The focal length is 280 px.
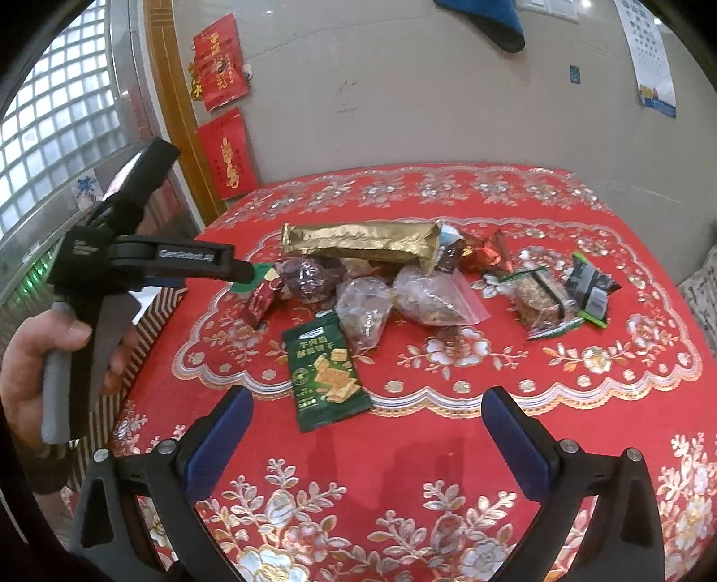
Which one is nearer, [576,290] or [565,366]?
[565,366]

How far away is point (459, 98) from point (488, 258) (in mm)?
479

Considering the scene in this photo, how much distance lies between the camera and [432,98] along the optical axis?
1.550ft

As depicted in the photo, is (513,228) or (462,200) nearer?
(513,228)

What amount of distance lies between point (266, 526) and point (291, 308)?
0.201 metres

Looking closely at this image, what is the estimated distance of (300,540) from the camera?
117 millimetres

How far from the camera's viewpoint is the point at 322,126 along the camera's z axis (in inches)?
22.16

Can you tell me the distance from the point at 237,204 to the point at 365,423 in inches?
25.22

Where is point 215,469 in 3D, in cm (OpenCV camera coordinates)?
(-5.0, 5.4, 7.1)

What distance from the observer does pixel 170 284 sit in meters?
0.239

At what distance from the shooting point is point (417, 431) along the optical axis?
163mm

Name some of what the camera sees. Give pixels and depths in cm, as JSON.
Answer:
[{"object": "nut bar", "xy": [539, 295], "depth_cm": 19.6}, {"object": "black packet", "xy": [589, 287], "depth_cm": 18.6}, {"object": "wall", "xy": [403, 112], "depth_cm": 51.1}, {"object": "dark green biscuit packet", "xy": [325, 371], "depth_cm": 19.7}]

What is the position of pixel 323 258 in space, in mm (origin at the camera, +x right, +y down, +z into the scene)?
(-41, -48, 262)

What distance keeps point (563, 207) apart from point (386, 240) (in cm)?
35.1

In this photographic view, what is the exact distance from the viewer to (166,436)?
0.581 ft

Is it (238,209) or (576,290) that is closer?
(576,290)

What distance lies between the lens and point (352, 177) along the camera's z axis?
1.857 feet

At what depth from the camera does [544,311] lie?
18.5 centimetres
